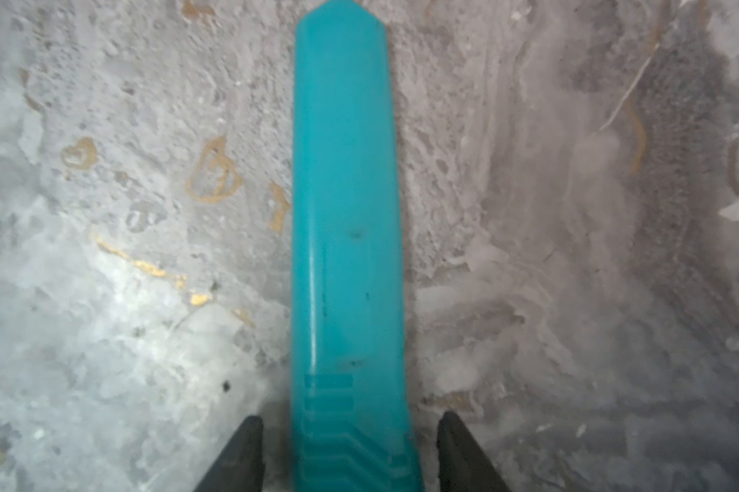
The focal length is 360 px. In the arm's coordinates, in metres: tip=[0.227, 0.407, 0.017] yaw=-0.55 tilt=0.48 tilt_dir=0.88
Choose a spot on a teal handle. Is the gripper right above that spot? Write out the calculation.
Teal handle: pixel (357, 470)
Going straight down, the gripper lands at: (341, 435)
Error right in the image ≈ 0.004 m
Error up in the image ≈ 0.000 m
Image right, in the arm's axes = (cos(yaw), sin(yaw)) = (cos(-0.55), sin(-0.55)) = (0.853, -0.523)
Image up, in the arm's axes = (-sin(yaw), cos(yaw)) = (0.523, 0.853)
Move = error right × image right + error up × image up = 0.004 × (0.853, -0.523) + 0.000 × (0.523, 0.853) = (0.003, -0.002) m
Goal = tip + move = (0.227, 0.407) + (0.003, -0.002) = (0.230, 0.405) m
Distance to move = √(0.003² + (-0.002)²) = 0.004 m
Lined up (within 0.02 m)? 0.004 < 0.02, so yes
